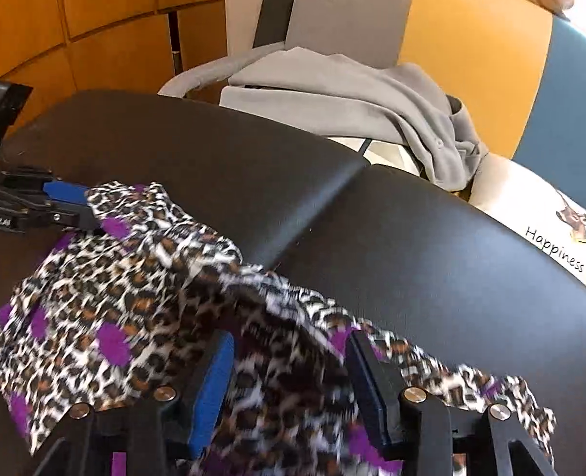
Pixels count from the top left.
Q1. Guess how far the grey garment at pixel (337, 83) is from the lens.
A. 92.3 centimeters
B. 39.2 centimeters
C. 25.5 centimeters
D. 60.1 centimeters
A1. D

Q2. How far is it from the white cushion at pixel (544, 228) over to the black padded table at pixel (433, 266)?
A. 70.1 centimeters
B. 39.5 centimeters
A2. B

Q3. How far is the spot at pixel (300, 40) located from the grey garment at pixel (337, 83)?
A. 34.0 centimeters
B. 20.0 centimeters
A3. A

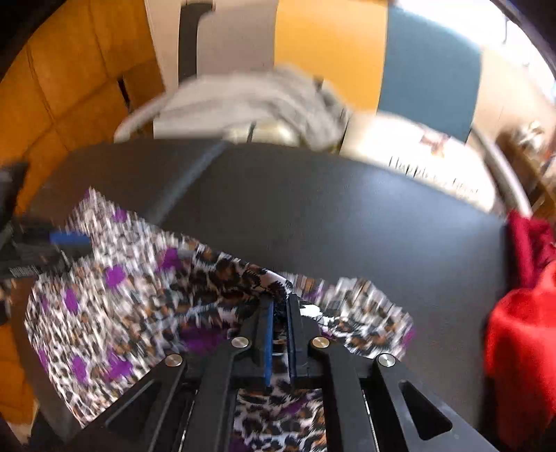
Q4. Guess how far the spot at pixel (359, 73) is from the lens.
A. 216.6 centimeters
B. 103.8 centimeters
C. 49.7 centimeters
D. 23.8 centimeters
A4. C

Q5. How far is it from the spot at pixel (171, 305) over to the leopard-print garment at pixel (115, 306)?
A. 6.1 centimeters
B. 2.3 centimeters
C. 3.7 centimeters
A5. A

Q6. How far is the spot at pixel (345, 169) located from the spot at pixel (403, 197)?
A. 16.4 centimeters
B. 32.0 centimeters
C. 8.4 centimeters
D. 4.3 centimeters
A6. C

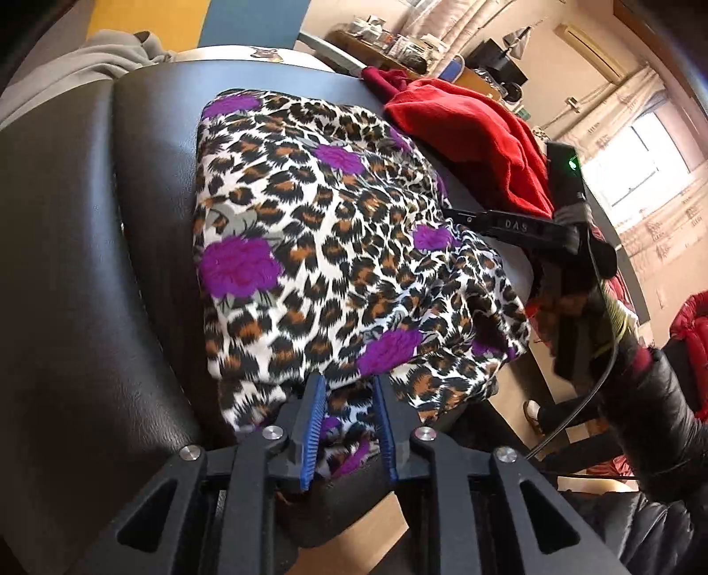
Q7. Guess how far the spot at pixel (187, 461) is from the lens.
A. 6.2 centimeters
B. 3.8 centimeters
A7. A

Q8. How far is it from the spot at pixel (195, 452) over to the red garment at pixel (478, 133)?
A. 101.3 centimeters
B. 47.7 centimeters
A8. B

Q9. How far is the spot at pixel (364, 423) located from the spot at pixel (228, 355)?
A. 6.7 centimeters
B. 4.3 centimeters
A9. A

